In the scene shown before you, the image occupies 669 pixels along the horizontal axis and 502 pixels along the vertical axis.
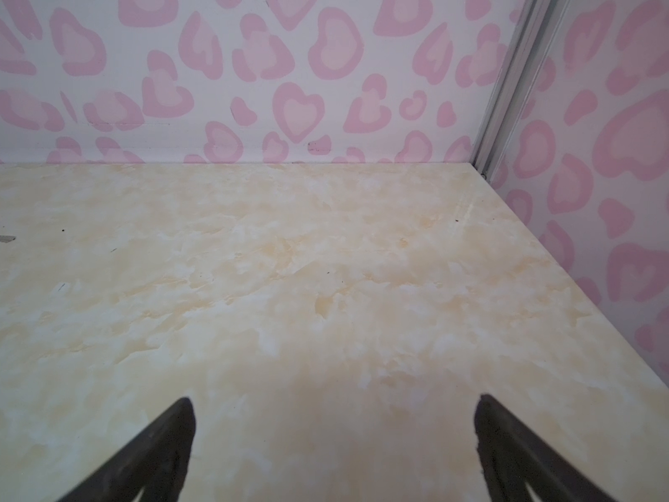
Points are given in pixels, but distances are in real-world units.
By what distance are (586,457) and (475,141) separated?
405 millimetres

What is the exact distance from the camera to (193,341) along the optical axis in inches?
8.22

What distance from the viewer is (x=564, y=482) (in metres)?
0.061

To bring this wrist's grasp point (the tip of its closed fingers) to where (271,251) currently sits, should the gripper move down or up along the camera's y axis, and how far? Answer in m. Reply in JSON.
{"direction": "up", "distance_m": 0.050}

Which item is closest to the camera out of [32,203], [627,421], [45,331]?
[627,421]

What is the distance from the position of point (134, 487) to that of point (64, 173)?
1.480 feet

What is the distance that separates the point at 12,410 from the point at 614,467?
36.3 cm

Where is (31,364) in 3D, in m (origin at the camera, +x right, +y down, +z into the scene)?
(-0.208, 0.073, 0.191)

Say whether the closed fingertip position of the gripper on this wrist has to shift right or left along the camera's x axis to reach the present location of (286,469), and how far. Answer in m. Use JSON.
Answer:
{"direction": "left", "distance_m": 0.026}

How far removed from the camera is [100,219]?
303 millimetres

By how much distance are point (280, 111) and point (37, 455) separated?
394 mm

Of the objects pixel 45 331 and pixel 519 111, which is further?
pixel 519 111

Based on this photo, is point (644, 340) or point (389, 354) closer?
point (389, 354)

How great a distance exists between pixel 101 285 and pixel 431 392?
0.913ft

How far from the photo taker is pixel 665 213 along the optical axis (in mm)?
250

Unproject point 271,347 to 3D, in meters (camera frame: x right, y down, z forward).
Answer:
(-0.046, 0.067, 0.207)

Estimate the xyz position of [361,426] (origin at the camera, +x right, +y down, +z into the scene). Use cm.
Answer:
(1.7, 10.1, 17.4)

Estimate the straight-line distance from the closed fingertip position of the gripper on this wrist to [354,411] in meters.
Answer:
0.098

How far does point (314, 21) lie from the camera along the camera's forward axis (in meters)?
0.342

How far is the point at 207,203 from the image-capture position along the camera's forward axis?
33.2 cm

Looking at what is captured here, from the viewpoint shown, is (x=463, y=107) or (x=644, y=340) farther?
(x=463, y=107)

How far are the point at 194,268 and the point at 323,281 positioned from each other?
0.391 ft

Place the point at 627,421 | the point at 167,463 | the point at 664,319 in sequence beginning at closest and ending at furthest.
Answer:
the point at 167,463 < the point at 627,421 < the point at 664,319

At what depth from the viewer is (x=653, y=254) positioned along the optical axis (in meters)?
0.258

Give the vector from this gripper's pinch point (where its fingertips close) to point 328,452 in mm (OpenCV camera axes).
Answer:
(-2, 59, 69)

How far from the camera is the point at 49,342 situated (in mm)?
203

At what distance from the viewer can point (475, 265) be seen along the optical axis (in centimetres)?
27.8
